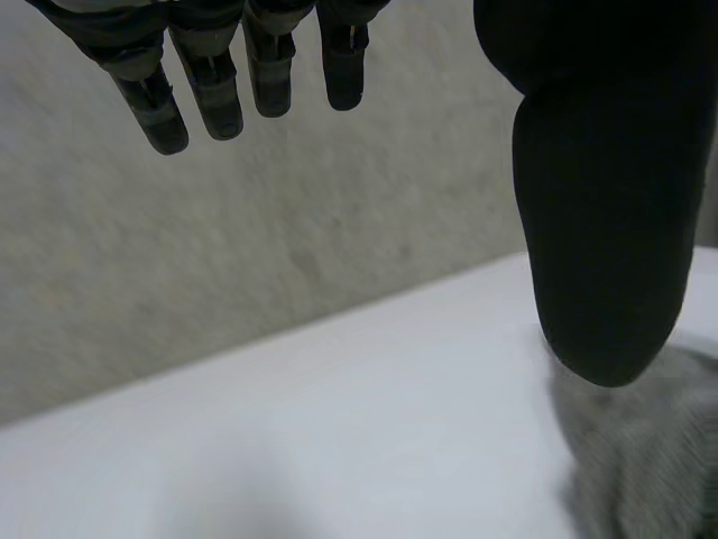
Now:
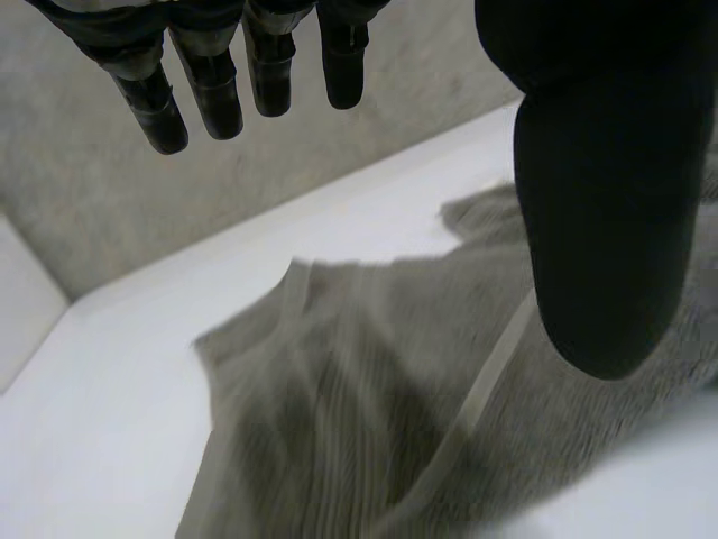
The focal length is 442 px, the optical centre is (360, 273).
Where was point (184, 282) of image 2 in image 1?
[22, 501]
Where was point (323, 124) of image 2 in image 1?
[256, 278]
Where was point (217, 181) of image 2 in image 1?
[113, 331]
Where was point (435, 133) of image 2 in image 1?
[379, 297]
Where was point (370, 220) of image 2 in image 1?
[295, 438]
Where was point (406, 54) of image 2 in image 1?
[358, 215]
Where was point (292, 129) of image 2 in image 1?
[218, 280]
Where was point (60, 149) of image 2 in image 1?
out of view
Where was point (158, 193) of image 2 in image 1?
[29, 341]
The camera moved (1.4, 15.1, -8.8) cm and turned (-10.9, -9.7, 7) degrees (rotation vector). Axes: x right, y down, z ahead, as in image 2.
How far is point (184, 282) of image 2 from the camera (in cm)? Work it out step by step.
Match in image 1: (22, 501)
Lens distortion: small
Without the rotation = (22, 501) rotated by (10.9, 9.7, -7) degrees = (167, 415)
Shift in y = 415 - 282 = 133 px
Pixels from centre = 415 - 273 = 142 px
Depth = (focal length · move down - pixels from centre · move ahead) / shift = (442 · 15.1 - 142 · (-8.8)) / 133 = (6674.2 - (-1249.6)) / 133 = 7923.8 / 133 = 59.6 cm
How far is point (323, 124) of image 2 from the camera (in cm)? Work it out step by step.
Match in image 1: (256, 278)
Lens distortion: small
Without the rotation = (256, 278) rotated by (10.9, 9.7, -7) degrees = (328, 202)
Shift in y = 202 - 124 = 78 px
Pixels from centre = 202 - 273 = -71 px
Depth = (focal length · move down - pixels from centre · move ahead) / shift = (442 · 15.1 - (-71) · (-8.8)) / 78 = (6674.2 - 624.8) / 78 = 6049.4 / 78 = 77.6 cm
